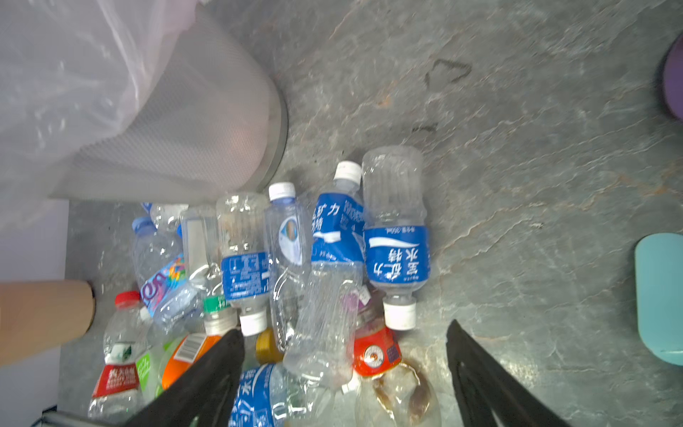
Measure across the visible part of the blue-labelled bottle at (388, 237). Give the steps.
Physical size ≈ 5.9 cm
Opposite edges: (364, 239), (428, 236)
Size in pixels = √((428 − 364)² + (239 − 236)²) = 64 px
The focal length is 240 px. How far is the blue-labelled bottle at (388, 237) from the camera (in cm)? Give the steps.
Depth = focal length × physical size / size in pixels = 240 × 5.9 / 64 = 22.1 cm
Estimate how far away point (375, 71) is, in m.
0.309
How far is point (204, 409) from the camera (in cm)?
7.5
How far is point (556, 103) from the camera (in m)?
0.232
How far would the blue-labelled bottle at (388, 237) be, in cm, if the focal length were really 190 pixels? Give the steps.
Depth = focal length × physical size / size in pixels = 190 × 5.9 / 64 = 17.5 cm
